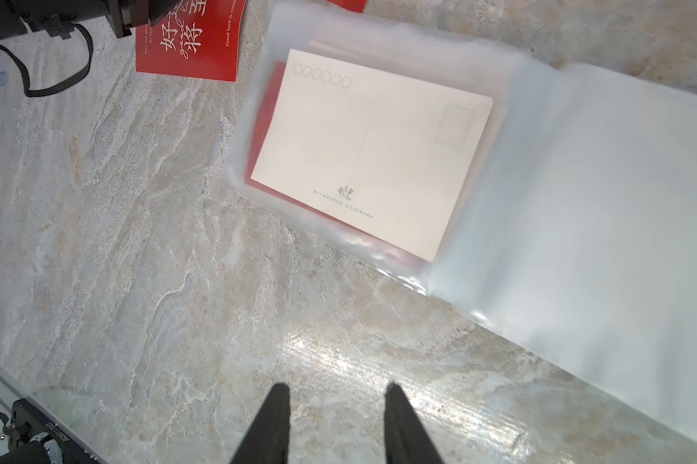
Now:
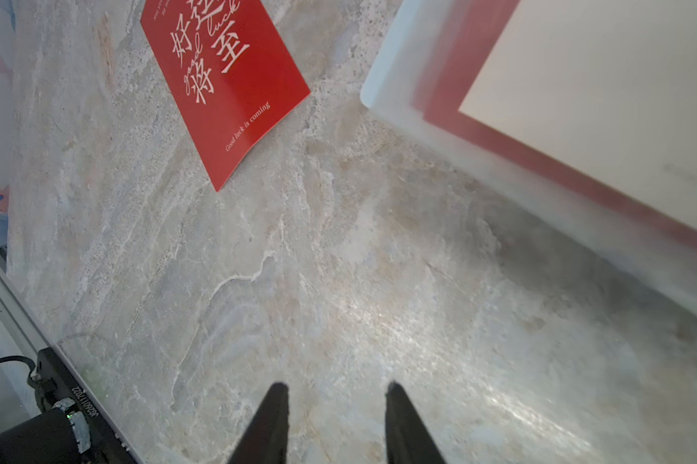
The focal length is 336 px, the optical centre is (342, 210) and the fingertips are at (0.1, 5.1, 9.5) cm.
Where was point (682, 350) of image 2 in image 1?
[361, 269]
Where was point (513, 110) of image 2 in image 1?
[270, 175]
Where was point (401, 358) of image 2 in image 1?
[261, 312]
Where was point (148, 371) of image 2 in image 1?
[111, 383]
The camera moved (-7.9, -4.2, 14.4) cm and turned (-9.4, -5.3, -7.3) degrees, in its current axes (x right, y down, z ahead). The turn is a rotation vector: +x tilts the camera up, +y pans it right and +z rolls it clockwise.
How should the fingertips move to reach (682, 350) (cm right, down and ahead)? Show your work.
Match in image 1: (361, 269)
Lens distortion: small
Corrected for the turn = (361, 269) rotated by (9.4, 5.3, 7.3) degrees = (388, 218)
Parallax in x = 388 − 682 = -294 px
Pixels from centre = 388 − 342 = 46 px
Depth = (focal length × move right − pixels from centre × move ahead) ÷ parallax = (336 × (-7.9) − 46 × 14.4) ÷ (-294) = (-2654.4 − 662.4) ÷ (-294) = -3316.8 ÷ (-294) = 11.3 cm
Right of the camera ≈ 11.5 cm
Down from the camera ≈ 4.4 cm
From the fingertips = (right, down, depth) − fingertips = (11.5, 4.4, 11.3) − (0.1, 5.1, 9.5) = (11.4, -0.7, 1.8) cm
Is that point where the fingertips would close? no
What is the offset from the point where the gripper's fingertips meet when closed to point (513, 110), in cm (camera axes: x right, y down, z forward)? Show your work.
Match in image 1: (270, 175)
Lens distortion: small
Corrected for the turn = (270, 175) rotated by (9.4, 5.3, 7.3) degrees = (309, 112)
Parallax in x = 309 − 513 = -204 px
Pixels from centre = 309 − 342 = -33 px
Depth = (focal length × move right − pixels from centre × move ahead) ÷ parallax = (336 × (-7.9) − (-33) × 14.4) ÷ (-204) = (-2654.4 − (-475.2)) ÷ (-204) = -2179.2 ÷ (-204) = 10.7 cm
Right of the camera ≈ 5.5 cm
Down from the camera ≈ -3.0 cm
From the fingertips = (right, down, depth) − fingertips = (5.5, -3.0, 10.7) − (0.1, 5.1, 9.5) = (5.4, -8.1, 1.2) cm
Is that point where the fingertips would close? no
